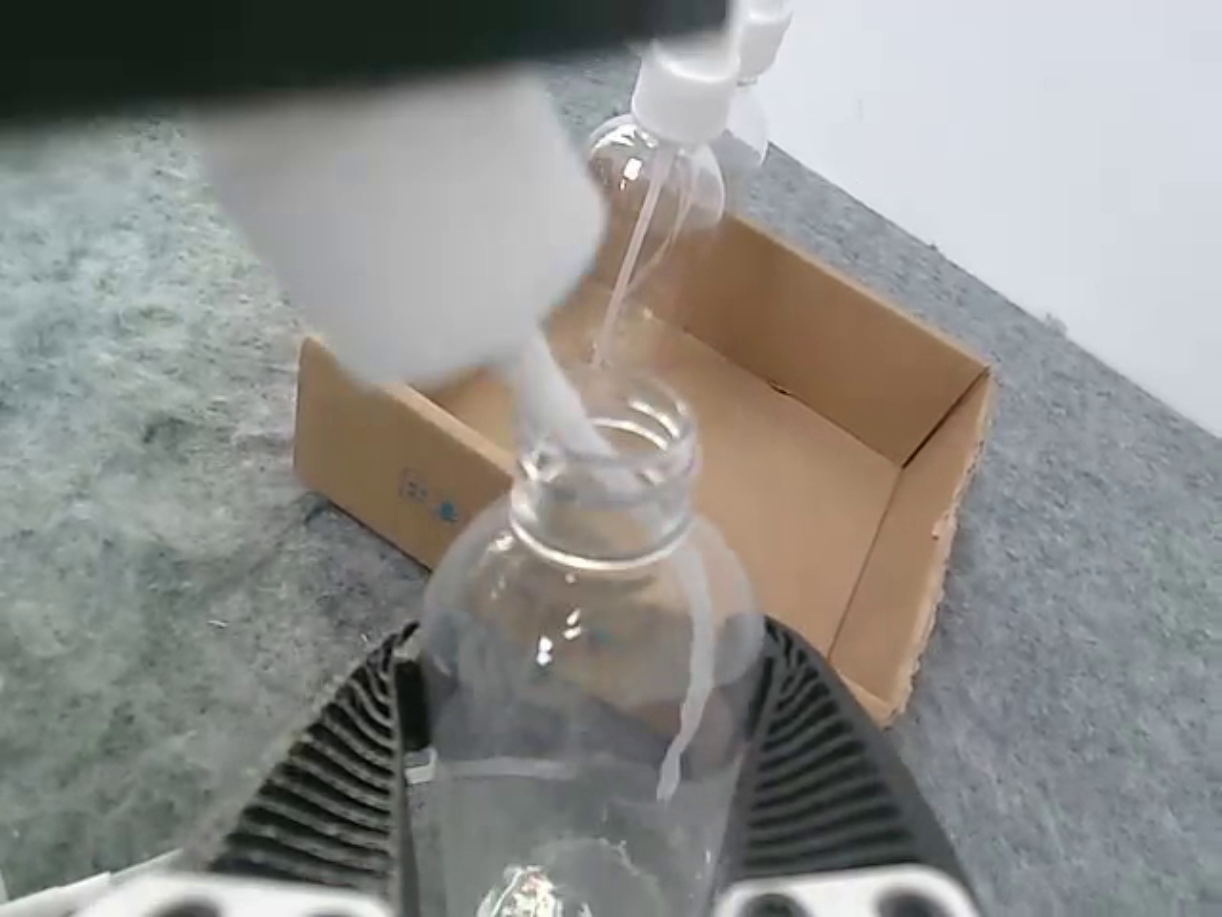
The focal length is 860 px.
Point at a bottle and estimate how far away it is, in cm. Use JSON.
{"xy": [566, 640], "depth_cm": 10.9}
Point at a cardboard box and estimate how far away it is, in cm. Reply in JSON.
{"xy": [842, 415], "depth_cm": 32.0}
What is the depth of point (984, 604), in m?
0.292
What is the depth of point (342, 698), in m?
0.105
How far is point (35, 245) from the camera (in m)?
0.256
